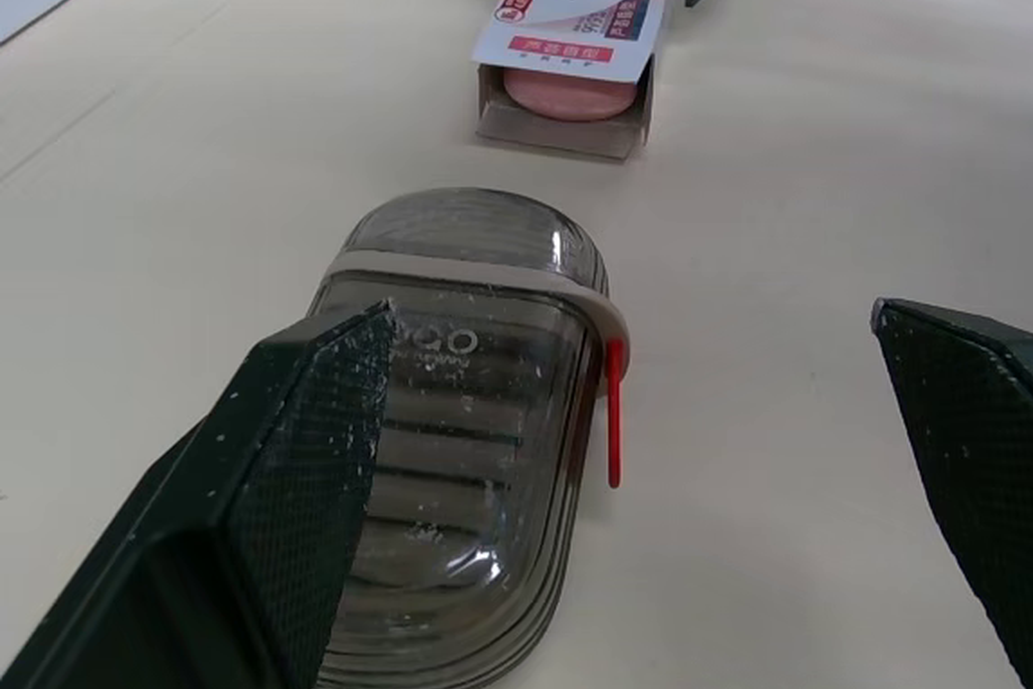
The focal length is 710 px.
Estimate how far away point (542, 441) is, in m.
0.132
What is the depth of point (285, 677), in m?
0.066
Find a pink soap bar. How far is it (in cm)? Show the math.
Position in the image: (574, 94)
Opposite edges: (506, 90), (629, 106)
Apparent size = √((629 - 506)² + (106 - 90)²) = 124 px
Physical size ≈ 4.3 cm
Depth = focal length × physical size / apparent size = 710 × 4.3 / 124 = 24.6 cm
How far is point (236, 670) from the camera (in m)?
0.061
